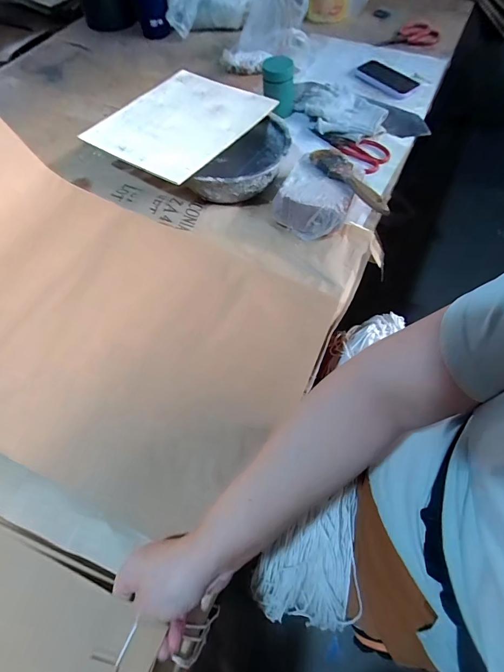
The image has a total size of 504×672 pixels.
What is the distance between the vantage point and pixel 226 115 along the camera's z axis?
24.57 inches

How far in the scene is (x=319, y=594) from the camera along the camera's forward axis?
0.45 m

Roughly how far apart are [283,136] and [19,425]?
58.8cm

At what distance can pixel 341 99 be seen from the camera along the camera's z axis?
72.8 cm

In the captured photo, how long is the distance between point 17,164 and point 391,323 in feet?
1.99

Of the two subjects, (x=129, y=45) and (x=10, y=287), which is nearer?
(x=10, y=287)

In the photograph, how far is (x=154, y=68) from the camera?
0.93 metres

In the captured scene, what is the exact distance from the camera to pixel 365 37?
936 mm

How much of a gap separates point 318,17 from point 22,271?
1.10 metres

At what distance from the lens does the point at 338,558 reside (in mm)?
442

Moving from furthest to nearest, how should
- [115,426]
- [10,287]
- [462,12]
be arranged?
[462,12] > [10,287] > [115,426]

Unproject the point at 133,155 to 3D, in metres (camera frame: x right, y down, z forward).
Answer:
(-0.198, -0.303, 0.584)

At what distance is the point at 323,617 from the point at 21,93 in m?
1.26

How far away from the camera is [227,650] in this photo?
37.35 inches

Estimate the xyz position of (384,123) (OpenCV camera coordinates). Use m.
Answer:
(0.267, -0.429, 0.705)

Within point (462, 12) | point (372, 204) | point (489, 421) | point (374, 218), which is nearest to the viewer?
point (489, 421)

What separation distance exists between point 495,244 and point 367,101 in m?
1.13

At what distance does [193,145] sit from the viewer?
58.3cm

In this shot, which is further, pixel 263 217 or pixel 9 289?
pixel 263 217

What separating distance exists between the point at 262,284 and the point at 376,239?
22.8cm

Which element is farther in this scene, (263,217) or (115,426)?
(263,217)

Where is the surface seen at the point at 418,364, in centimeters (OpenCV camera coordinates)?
(13.2, 2.3, 27.8)

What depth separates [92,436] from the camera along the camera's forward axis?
1.337 ft
